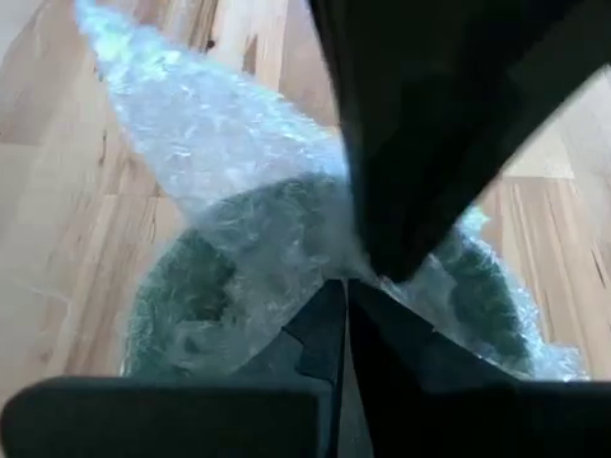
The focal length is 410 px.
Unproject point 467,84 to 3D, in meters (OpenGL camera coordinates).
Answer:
(0.026, 0.023, -0.067)

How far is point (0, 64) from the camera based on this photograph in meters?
0.258

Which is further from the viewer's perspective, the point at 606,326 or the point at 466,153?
the point at 606,326

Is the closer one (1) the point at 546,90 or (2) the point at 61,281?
(1) the point at 546,90

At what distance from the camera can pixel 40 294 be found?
0.606 ft

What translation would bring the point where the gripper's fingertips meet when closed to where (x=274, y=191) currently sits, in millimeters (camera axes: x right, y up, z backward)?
(-18, 30, -1)

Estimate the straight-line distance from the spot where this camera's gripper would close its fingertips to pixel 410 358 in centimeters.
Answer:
4.5

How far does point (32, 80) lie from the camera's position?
252mm

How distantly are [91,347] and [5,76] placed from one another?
0.190 meters

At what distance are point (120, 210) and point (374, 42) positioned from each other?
0.181 metres

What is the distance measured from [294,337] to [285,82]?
217mm

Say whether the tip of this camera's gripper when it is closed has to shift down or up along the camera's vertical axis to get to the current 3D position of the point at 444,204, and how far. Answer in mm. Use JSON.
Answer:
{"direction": "up", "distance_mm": 25}

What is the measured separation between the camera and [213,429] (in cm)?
3.5

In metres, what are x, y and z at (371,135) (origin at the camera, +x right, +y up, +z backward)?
(0.012, 0.016, -0.073)

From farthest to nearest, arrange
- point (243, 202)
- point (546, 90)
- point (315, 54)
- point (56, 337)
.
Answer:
1. point (315, 54)
2. point (56, 337)
3. point (243, 202)
4. point (546, 90)

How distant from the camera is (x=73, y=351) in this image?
0.173m

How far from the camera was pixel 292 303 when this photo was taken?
0.102 m

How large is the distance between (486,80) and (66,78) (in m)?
0.268

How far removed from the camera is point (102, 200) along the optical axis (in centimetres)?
21.1

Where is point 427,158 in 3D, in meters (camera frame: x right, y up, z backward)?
(0.022, 0.013, -0.077)

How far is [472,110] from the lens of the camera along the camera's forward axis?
70 mm

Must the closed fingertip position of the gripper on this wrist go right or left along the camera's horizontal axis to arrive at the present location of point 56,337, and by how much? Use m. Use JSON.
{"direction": "left", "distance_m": 0.117}

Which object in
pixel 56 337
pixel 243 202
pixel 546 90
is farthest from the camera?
pixel 56 337

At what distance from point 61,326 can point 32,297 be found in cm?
2.2

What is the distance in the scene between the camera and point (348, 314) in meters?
0.089

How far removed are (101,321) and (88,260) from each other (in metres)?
0.032
